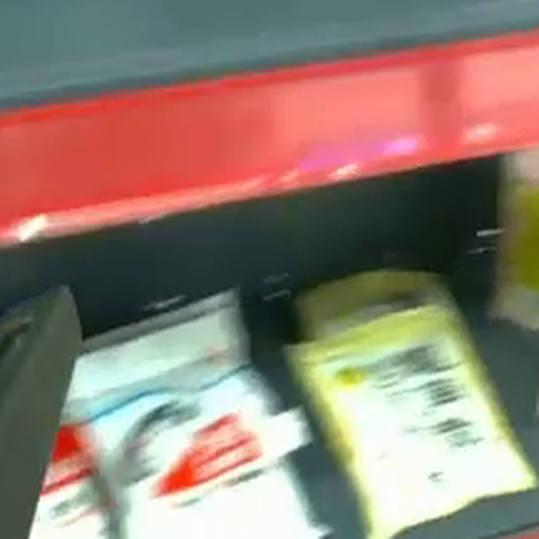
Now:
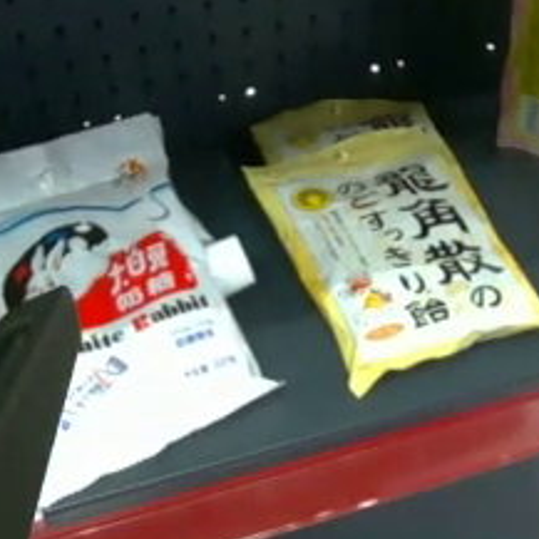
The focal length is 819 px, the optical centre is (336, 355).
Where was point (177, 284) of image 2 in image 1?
[245, 456]
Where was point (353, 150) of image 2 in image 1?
[380, 330]
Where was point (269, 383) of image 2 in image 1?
[319, 531]
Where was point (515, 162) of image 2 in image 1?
[507, 332]
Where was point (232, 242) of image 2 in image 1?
[289, 414]
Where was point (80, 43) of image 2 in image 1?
[173, 248]
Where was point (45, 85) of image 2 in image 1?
[144, 276]
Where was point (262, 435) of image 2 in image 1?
out of view
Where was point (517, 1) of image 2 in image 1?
[512, 225]
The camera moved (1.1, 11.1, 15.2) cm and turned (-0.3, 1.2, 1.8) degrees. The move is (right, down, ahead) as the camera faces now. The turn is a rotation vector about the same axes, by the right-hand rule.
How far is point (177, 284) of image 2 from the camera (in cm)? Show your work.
Same point in image 1: (245, 456)
Lens distortion: small
Corrected for the turn = (245, 456) rotated by (0.3, -1.2, -1.8) degrees = (231, 455)
Shift in y = 455 - 284 = 171 px
Pixels from centre = 455 - 355 = 100 px
Depth = (focal length * move down - pixels from centre * move ahead) / shift = (819 * 11.1 - 100 * 15.2) / 171 = (9090.9 - 1520) / 171 = 7570.9 / 171 = 44.3 cm
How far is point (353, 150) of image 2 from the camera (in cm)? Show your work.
Same point in image 1: (380, 330)
Lens distortion: small
Corrected for the turn = (380, 330) rotated by (0.3, -1.2, -1.8) degrees = (362, 325)
Shift in y = 325 - 150 = 175 px
Pixels from centre = 325 - 355 = -30 px
Depth = (focal length * move down - pixels from centre * move ahead) / shift = (819 * 11.1 - (-30) * 15.2) / 175 = (9090.9 - (-456)) / 175 = 9546.9 / 175 = 54.6 cm
